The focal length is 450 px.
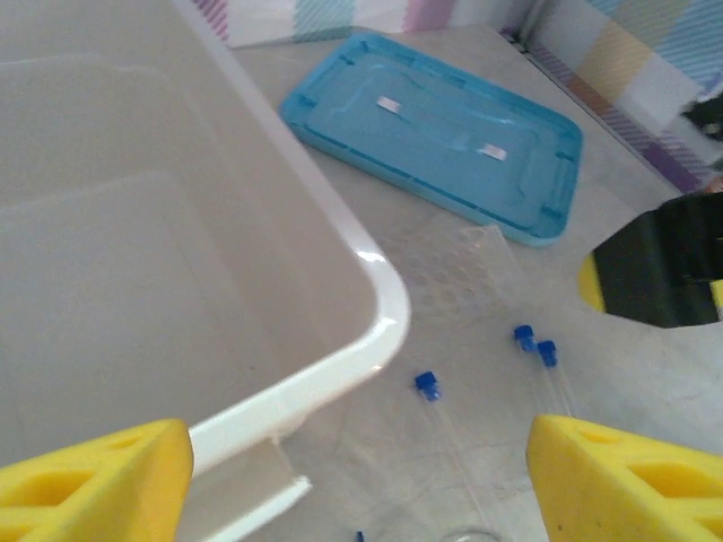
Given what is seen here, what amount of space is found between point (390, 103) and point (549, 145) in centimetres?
20.8

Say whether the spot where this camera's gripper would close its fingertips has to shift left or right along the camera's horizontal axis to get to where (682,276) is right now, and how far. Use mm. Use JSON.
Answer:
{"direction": "right", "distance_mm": 161}

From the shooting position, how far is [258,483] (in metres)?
0.16

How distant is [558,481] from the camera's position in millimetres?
81

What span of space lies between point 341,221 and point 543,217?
0.35 m

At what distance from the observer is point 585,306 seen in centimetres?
42.6

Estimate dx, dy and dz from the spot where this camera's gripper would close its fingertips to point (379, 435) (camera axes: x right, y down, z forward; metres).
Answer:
(0.017, 0.083, 0.228)

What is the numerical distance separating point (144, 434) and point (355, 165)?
0.42 metres

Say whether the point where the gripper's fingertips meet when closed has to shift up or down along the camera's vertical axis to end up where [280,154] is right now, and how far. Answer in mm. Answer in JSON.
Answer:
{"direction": "up", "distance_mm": 94}

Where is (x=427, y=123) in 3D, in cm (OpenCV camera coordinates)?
(8.7, -17.9, 53.2)

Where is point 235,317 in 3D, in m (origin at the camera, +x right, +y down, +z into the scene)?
(-0.094, 0.036, 0.347)

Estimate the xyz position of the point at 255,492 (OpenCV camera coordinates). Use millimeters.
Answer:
(-35, 77, 154)

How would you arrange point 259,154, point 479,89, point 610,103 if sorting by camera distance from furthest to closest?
point 610,103 → point 479,89 → point 259,154

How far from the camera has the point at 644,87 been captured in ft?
2.10

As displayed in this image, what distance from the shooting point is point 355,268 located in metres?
0.19

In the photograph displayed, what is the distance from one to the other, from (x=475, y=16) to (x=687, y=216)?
622 millimetres

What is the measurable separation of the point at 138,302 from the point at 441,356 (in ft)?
0.80

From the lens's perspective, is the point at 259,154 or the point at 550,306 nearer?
the point at 259,154

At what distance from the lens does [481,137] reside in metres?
0.54

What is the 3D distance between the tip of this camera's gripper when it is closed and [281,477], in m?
0.08

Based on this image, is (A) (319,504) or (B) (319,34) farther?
(B) (319,34)

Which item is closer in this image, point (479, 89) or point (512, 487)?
point (512, 487)

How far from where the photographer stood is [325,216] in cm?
20.0

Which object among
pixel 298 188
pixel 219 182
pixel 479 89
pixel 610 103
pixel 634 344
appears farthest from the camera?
pixel 610 103

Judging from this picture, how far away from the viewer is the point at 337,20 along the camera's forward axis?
23.33 inches

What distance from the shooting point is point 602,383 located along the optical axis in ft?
1.25

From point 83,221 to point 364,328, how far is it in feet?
0.98
